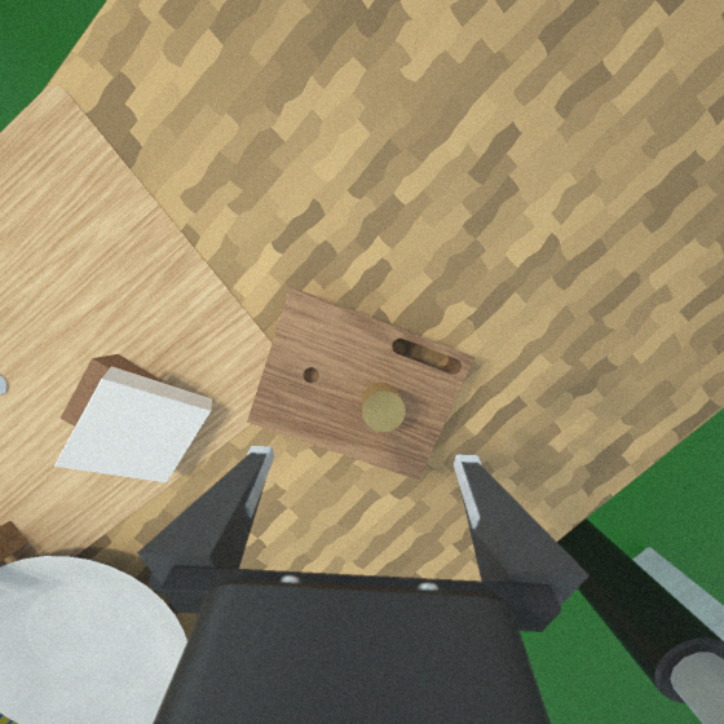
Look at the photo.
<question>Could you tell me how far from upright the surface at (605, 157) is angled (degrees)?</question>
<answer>90°</answer>
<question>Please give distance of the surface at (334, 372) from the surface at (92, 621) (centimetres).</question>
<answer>38.5 cm</answer>
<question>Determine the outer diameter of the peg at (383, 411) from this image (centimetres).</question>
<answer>3.2 cm</answer>
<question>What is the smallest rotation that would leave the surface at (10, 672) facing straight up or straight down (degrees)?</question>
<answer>21°</answer>
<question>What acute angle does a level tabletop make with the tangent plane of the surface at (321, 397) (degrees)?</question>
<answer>0°</answer>
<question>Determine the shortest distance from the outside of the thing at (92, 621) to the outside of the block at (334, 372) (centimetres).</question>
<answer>20.5 cm</answer>
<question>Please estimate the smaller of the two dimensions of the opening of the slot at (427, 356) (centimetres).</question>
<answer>1.3 cm</answer>
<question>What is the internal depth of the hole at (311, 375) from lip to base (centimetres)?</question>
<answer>0.9 cm</answer>
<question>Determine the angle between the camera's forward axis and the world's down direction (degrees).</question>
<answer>10°</answer>
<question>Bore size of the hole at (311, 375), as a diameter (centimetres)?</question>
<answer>1.3 cm</answer>
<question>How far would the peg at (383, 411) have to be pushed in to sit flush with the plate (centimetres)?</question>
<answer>2.6 cm</answer>
